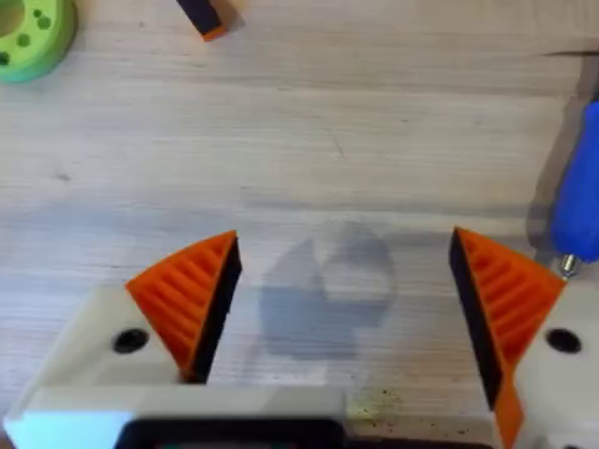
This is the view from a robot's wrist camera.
### Quick one: depth of the point at (101, 272)? (Unit: m)
About 0.343 m.

### Please compute the straight-line distance between the point at (317, 116) and the point at (200, 161). (Unit: m)
About 0.092 m.

### Between the point at (1, 292) and the point at (594, 237), how far is it? (Unit: m)
About 0.408 m.

### Where along the depth axis is the point at (200, 161), counting from the camera? (Unit: m)
About 0.341 m.

